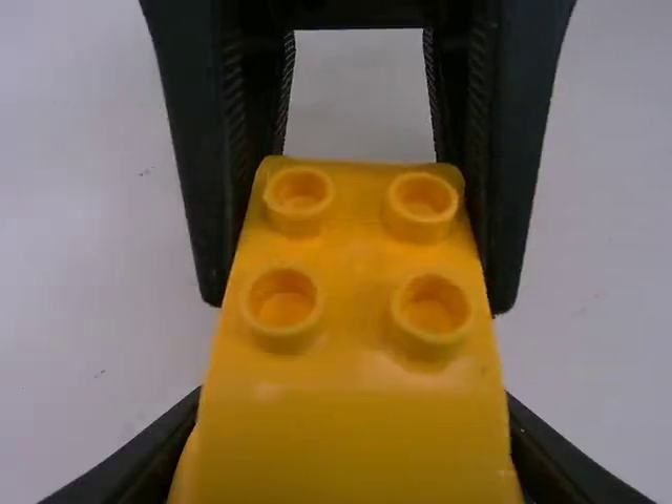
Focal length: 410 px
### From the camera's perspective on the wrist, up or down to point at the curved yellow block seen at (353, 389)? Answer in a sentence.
For pointing at the curved yellow block seen at (353, 389), the required shift in the wrist image is up.

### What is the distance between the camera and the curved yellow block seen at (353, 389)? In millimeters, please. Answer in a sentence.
The distance between the camera and the curved yellow block seen at (353, 389) comes out to 53 mm.

